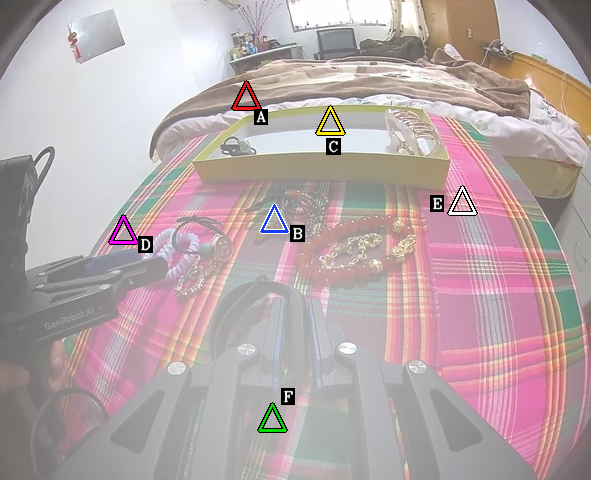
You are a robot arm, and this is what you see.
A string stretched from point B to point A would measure eight hundred sixteen millimetres.
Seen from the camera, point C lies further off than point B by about ninety-seven millimetres.
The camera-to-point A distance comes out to seven hundred forty-two millimetres.
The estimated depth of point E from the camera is one hundred sixty-three millimetres.
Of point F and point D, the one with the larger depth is point D.
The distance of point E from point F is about two hundred twenty-three millimetres.
